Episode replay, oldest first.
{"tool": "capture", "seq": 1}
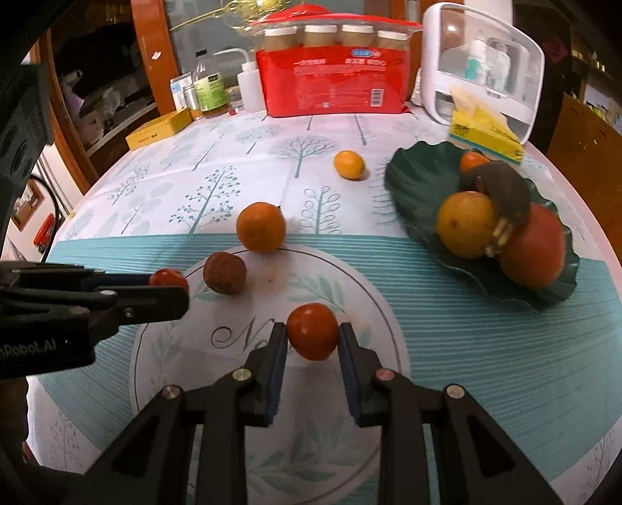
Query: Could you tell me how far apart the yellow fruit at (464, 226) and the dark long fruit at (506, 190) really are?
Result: Estimated: 41 millimetres.
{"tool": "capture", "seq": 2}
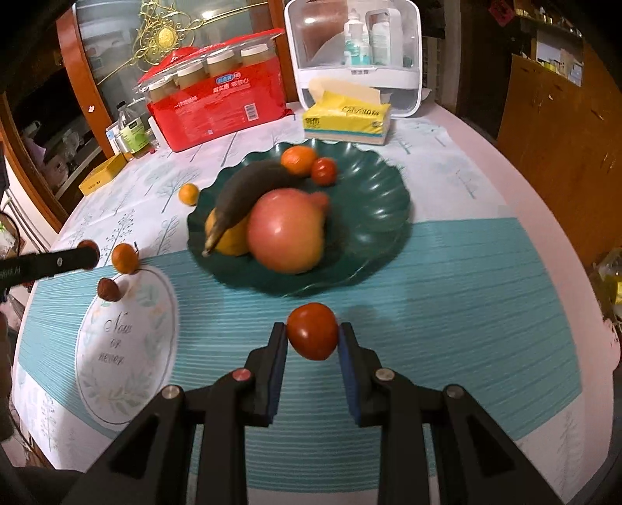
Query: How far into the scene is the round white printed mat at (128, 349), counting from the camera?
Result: The depth is 183 millimetres.
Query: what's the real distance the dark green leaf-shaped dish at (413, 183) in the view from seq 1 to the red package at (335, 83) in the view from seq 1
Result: Straight line: 277 millimetres.
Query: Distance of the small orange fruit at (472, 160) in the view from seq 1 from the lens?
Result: Approximately 208 millimetres.
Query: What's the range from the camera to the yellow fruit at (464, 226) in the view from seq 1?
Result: It's about 140 millimetres away.
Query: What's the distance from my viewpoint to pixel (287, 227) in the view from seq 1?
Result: Maybe 208 millimetres.
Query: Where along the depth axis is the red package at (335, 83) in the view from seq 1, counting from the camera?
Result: I'd estimate 334 millimetres.
